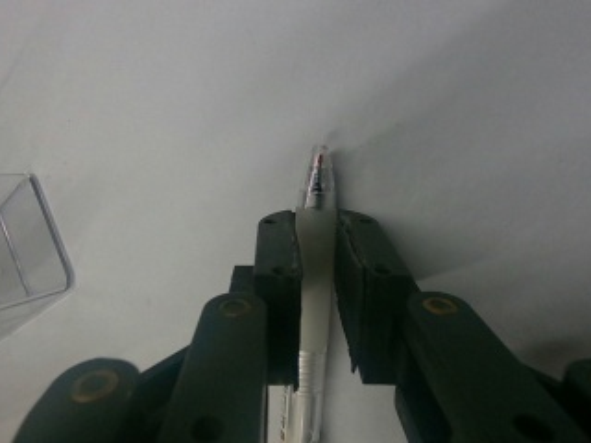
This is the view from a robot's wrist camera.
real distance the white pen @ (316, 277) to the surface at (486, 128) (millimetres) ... 50
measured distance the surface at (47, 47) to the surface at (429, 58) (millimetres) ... 157
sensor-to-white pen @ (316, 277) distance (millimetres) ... 94
